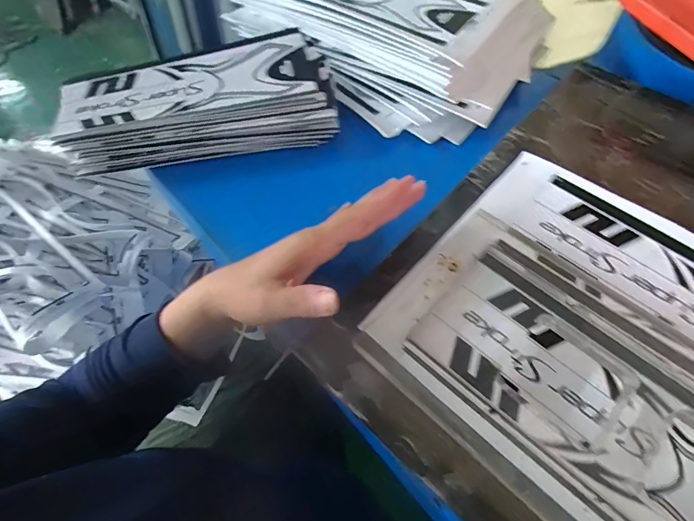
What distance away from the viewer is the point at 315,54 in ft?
1.416

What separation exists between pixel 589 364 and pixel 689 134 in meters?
0.278

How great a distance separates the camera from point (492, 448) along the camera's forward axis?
23.8cm

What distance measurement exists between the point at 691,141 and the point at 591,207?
0.143m

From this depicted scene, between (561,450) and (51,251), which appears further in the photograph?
(51,251)

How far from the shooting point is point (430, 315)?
0.893 feet

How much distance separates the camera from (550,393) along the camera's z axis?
10.03 inches

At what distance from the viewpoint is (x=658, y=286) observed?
29.1cm

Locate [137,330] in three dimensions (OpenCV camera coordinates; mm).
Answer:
(-192, 64, 348)

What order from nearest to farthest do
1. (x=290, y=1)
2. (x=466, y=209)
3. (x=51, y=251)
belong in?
(x=466, y=209) < (x=290, y=1) < (x=51, y=251)

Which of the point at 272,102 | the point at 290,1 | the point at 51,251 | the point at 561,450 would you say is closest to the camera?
the point at 561,450

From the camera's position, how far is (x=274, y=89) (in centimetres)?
40.9

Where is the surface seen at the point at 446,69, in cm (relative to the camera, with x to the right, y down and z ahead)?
(10.5, -20.1, 40.3)

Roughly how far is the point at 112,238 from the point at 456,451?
56.1 centimetres

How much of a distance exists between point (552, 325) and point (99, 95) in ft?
1.644

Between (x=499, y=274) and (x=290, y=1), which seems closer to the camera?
(x=499, y=274)

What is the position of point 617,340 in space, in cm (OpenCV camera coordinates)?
(18.1, 5.4, 25.6)

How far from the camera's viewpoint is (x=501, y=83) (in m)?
0.423

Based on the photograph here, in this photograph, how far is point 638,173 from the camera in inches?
13.75

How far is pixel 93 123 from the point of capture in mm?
391

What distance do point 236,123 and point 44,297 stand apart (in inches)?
14.75

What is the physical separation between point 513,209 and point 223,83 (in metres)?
0.325

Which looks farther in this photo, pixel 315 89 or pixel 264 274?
pixel 315 89
